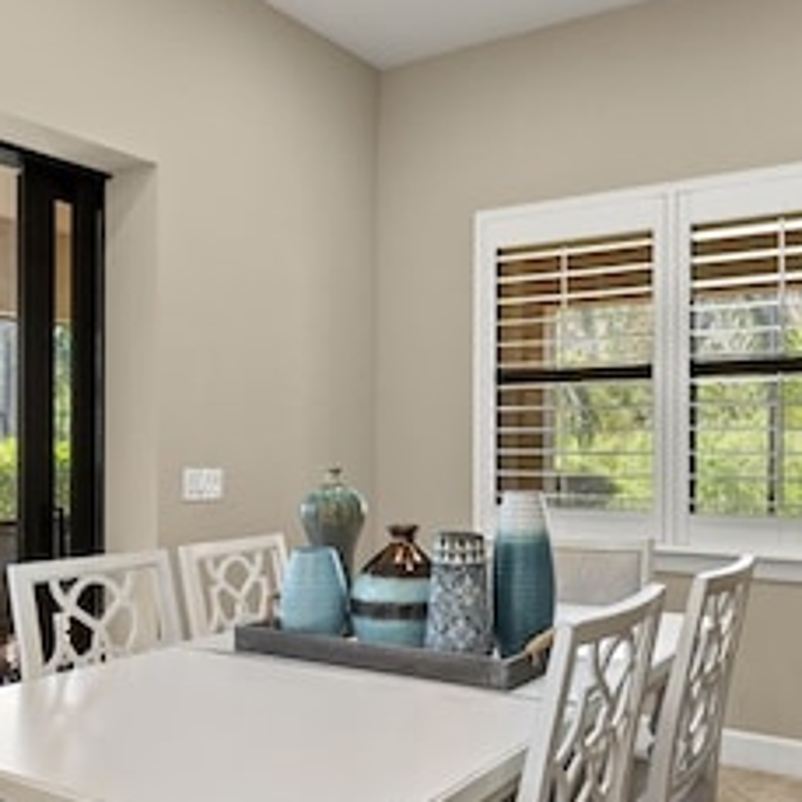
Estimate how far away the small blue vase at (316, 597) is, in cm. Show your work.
Opposite edges: (312, 545), (312, 634)
True span: about 20.9 cm
Span in pixels = 634 - 545 = 89 px
Focal length: about 930 px
Depth = focal length * true span / span in pixels = 930 * 20.9 / 89 = 218.4 cm
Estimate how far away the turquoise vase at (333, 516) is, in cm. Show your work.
Opposite edges: (344, 474), (345, 579)
True span: about 27.0 cm
Span in pixels = sqrt((345 - 344)^2 + (579 - 474)^2) = 105 px
Depth = focal length * true span / span in pixels = 930 * 27.0 / 105 = 239.1 cm
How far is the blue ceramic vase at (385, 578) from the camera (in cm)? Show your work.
Opposite edges: (396, 523), (388, 646)
True span: about 27.7 cm
Span in pixels = sqrt((396 - 388)^2 + (646 - 523)^2) = 123 px
Depth = focal length * true span / span in pixels = 930 * 27.7 / 123 = 209.4 cm
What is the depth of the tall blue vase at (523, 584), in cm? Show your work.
Opposite edges: (522, 491), (522, 652)
True span: about 36.2 cm
Span in pixels = 652 - 491 = 161 px
Depth = focal length * true span / span in pixels = 930 * 36.2 / 161 = 209.1 cm
